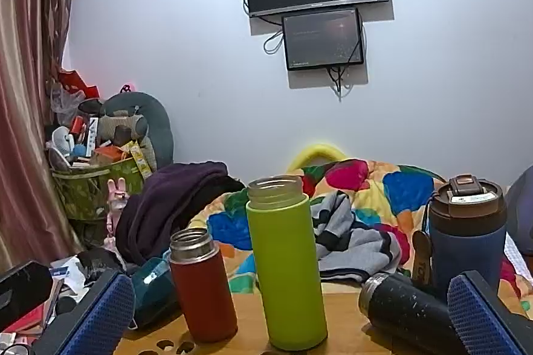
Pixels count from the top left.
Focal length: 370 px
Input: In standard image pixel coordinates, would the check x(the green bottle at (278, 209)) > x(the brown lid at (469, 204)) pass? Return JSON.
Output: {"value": "no"}
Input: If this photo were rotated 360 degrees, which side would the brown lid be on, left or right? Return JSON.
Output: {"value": "right"}
